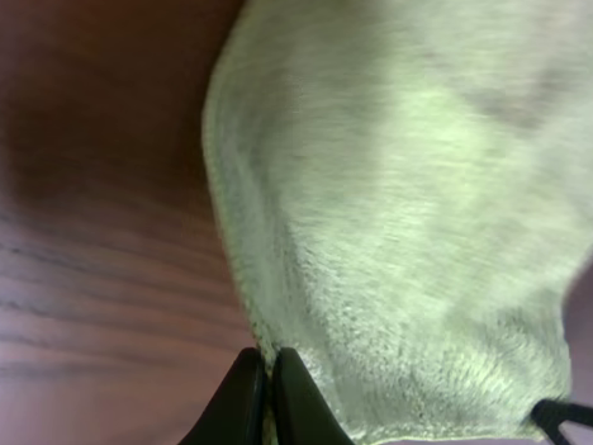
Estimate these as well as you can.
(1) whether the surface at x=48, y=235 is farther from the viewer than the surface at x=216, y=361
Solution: No.
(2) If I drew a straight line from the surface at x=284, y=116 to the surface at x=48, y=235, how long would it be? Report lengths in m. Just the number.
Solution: 0.082
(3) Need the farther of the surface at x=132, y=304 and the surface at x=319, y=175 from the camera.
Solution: surface at x=319, y=175
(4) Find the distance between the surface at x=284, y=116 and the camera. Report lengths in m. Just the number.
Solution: 0.139
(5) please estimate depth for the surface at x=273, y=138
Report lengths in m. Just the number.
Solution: 0.140
